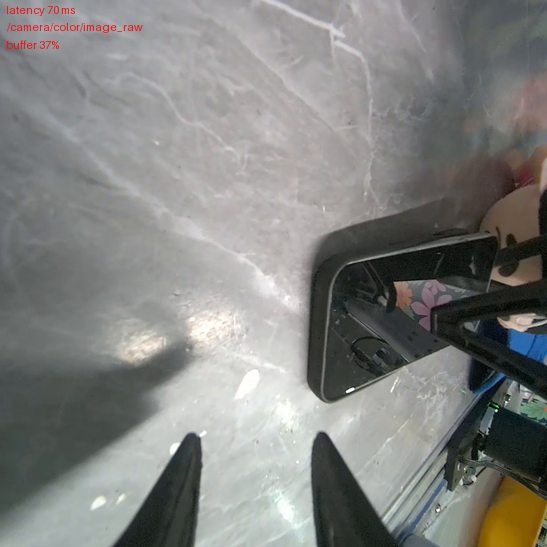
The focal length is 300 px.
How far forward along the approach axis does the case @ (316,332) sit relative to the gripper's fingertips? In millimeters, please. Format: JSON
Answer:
{"result_mm": 61}
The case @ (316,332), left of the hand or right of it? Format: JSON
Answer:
{"result": "right"}
